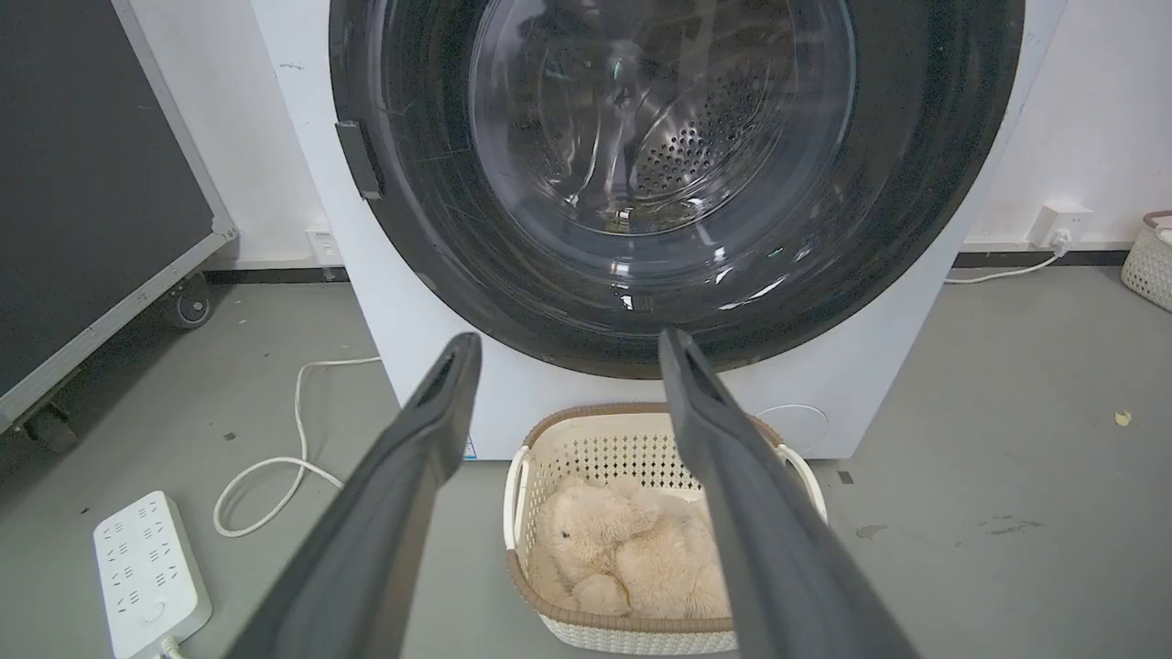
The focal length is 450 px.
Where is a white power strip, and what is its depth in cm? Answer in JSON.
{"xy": [157, 600], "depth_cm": 51.1}
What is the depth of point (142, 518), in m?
0.605
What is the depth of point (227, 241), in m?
1.047
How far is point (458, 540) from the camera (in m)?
0.583
